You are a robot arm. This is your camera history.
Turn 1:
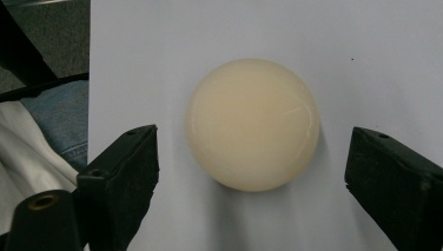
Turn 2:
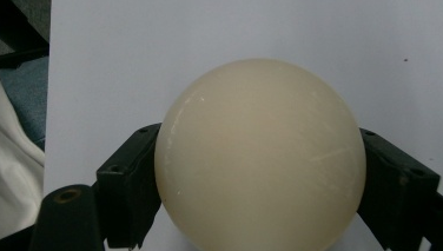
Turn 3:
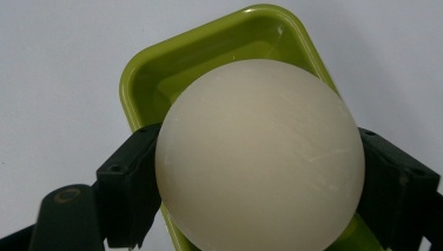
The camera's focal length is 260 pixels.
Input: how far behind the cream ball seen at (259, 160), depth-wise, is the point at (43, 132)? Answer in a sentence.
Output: The extra depth of the point at (43, 132) over the cream ball seen at (259, 160) is 0.086 m.
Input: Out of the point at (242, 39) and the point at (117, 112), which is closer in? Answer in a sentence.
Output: Of the point at (242, 39) and the point at (117, 112), the one in front from the camera's view is the point at (242, 39).
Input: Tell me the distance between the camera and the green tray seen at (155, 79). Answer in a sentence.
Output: The depth of the green tray seen at (155, 79) is 0.132 m.
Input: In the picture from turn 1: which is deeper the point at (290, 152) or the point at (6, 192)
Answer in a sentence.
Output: Between the point at (290, 152) and the point at (6, 192), the one lying at greater depth is the point at (6, 192).
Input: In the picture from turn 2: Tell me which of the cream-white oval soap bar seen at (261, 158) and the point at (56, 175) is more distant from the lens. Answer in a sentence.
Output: Depth comparison of the cream-white oval soap bar seen at (261, 158) and the point at (56, 175): the farther is the point at (56, 175).
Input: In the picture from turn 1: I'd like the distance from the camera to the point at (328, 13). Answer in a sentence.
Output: Seen from the camera, the point at (328, 13) lies at a depth of 0.175 m.
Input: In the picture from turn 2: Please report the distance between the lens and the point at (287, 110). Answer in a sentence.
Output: The distance from the camera to the point at (287, 110) is 0.066 m.
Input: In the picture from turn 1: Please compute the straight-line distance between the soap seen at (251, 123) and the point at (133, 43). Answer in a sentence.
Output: The vector from the soap seen at (251, 123) to the point at (133, 43) has a length of 0.112 m.
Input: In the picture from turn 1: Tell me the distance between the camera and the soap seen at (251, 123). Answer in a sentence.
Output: Measured from the camera, the soap seen at (251, 123) is 0.113 m away.
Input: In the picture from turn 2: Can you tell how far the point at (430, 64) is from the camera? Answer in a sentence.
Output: The estimated depth of the point at (430, 64) from the camera is 0.116 m.
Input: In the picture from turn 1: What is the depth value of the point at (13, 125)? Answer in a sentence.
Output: The z-distance from the camera to the point at (13, 125) is 0.267 m.
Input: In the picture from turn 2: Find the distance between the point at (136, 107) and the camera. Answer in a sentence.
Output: The camera is separated from the point at (136, 107) by 0.122 m.
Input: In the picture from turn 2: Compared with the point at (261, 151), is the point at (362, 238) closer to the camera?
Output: No
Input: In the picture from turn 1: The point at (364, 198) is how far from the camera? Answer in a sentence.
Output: In camera coordinates, the point at (364, 198) has a depth of 0.071 m.
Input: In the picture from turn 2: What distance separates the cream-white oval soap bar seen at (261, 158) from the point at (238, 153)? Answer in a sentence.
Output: The 3D distance between the cream-white oval soap bar seen at (261, 158) and the point at (238, 153) comes to 0.006 m.
